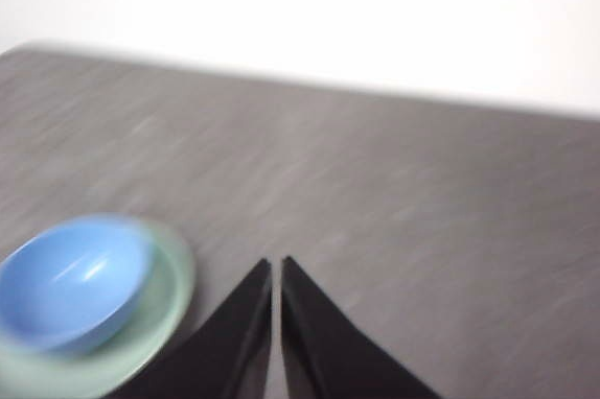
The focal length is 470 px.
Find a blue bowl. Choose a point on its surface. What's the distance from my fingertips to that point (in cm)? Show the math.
Where the fingertips would meet: at (277, 273), depth ≈ 12.3 cm
Blue bowl: at (62, 292), depth ≈ 44.7 cm
Ahead = object depth - fingertip depth = 44.7 - 12.3 = 32.4 cm
Right of the fingertips ≈ -20.1 cm
Down from the fingertips ≈ 9.6 cm
Distance = sqrt(ahead^2 + right^2 + down^2) = sqrt(32.4^2 + (-20.1)^2 + 9.6^2) = 39.3 cm
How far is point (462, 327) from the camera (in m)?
0.42
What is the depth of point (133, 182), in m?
0.61
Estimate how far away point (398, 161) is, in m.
0.62
